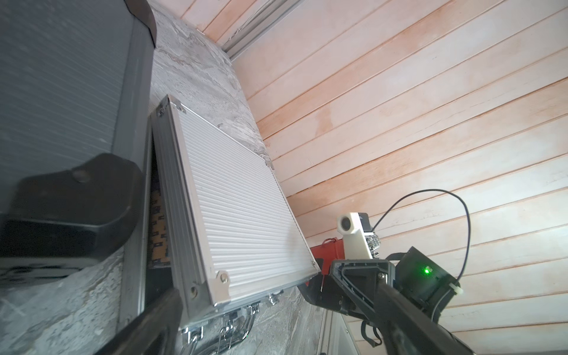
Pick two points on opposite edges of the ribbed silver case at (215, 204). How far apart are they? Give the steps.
True span ≈ 20.9 cm
Edges: (177, 101), (252, 302)
Apparent span = √((252 - 177)² + (302 - 101)²) = 215 px
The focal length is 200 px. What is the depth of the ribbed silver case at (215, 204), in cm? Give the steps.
Depth = focal length × true span / apparent span = 200 × 20.9 / 215 = 19.4 cm
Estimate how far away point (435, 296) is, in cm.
27.4
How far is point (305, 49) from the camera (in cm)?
53.6
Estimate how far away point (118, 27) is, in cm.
13.5
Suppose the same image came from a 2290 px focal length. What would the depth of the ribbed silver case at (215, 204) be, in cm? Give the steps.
Depth = focal length × true span / apparent span = 2290 × 20.9 / 215 = 222.6 cm
